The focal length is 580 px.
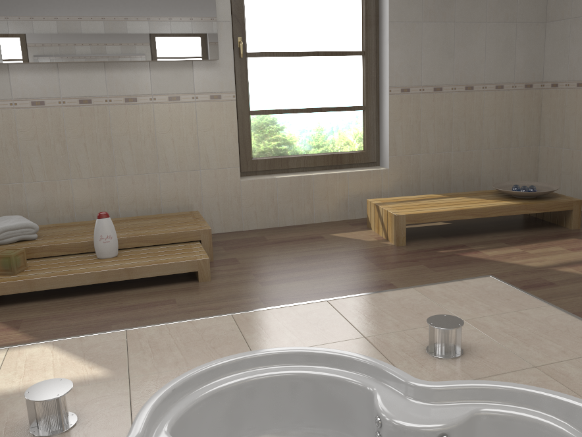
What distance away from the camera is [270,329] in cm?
270

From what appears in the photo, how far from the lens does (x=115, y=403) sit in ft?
6.95

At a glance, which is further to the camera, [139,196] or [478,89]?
[478,89]

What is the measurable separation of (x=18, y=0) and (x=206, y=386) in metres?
2.91

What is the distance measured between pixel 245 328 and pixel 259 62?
8.31 ft

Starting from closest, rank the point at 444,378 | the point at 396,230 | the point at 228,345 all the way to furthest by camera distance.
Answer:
the point at 444,378, the point at 228,345, the point at 396,230

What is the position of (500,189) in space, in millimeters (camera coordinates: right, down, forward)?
(1570, -218, 4337)

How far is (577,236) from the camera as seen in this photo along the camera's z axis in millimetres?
4067

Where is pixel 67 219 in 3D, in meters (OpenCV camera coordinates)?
(-1.60, 0.00, 4.22)

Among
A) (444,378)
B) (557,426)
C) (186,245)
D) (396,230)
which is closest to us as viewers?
(557,426)

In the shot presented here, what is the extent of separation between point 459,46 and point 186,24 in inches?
88.7

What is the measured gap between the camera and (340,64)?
477 cm

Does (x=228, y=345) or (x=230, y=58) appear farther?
(x=230, y=58)

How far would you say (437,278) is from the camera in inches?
130

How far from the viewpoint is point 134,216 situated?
4.23 meters

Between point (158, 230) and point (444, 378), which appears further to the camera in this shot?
point (158, 230)

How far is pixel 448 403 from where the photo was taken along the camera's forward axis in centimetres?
209

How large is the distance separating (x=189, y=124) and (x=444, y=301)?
7.69 ft

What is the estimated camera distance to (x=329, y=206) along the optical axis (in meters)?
4.78

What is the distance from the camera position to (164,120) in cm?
428

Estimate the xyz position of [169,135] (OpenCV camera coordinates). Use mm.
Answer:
(-889, -609, 4308)

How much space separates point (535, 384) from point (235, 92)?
3.05 metres

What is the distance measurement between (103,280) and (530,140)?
390 centimetres
